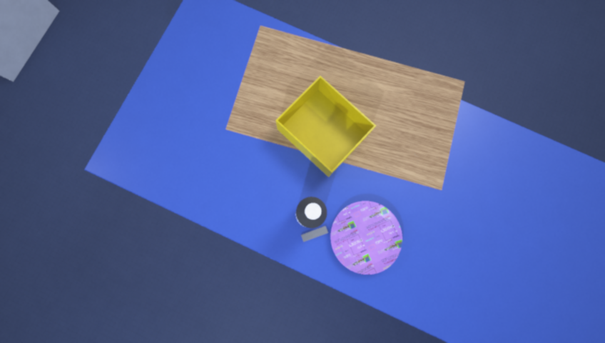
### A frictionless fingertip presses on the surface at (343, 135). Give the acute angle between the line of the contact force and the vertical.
0°

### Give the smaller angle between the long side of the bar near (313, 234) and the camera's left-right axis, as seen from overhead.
20°

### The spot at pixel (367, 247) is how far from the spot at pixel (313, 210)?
0.25 m

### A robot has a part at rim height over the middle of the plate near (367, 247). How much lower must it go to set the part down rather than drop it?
0.01 m

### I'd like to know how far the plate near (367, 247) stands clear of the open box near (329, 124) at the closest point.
0.09 m

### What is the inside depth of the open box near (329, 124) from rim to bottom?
0.07 m

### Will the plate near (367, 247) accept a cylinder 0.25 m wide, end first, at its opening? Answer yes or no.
no

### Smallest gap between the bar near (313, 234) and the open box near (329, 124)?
0.12 m

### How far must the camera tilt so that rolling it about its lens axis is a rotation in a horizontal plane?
9°

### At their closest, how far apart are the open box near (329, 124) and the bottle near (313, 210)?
0.07 m

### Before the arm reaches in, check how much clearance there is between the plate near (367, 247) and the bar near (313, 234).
0.01 m

